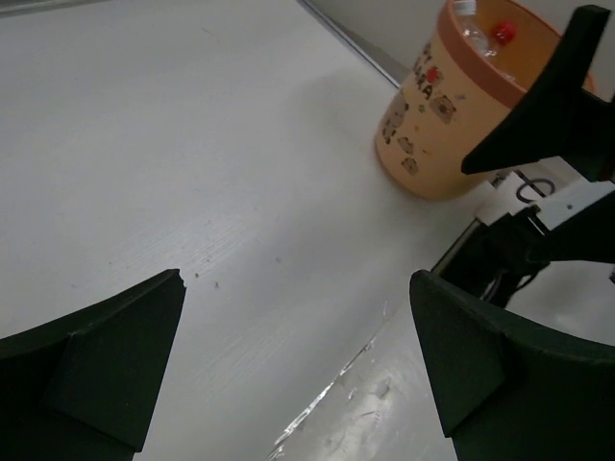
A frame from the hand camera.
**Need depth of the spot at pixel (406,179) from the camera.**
0.626 m.

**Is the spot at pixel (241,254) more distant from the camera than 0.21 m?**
Yes.

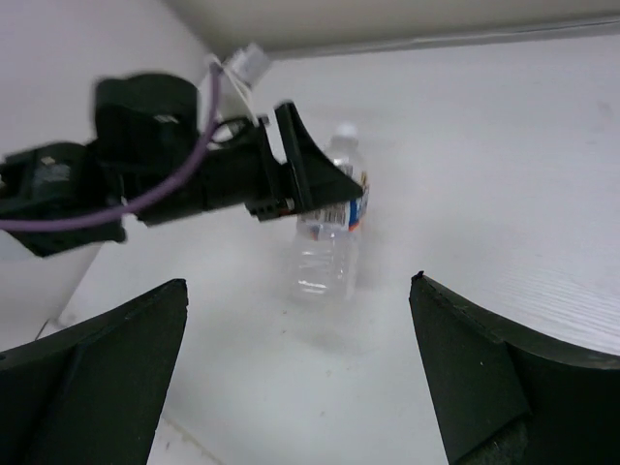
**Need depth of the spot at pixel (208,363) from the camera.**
0.565 m.

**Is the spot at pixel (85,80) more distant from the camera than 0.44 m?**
Yes.

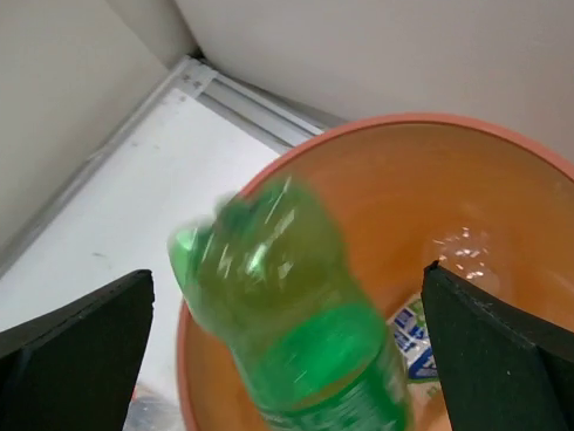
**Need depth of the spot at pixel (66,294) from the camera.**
0.635 m.

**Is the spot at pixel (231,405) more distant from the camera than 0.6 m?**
No.

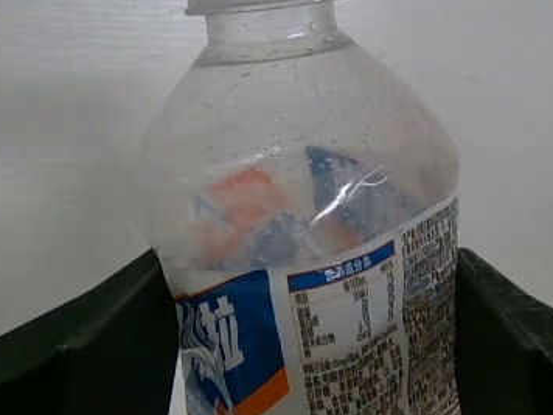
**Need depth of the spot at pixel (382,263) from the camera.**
0.108 m.

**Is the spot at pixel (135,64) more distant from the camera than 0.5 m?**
No.

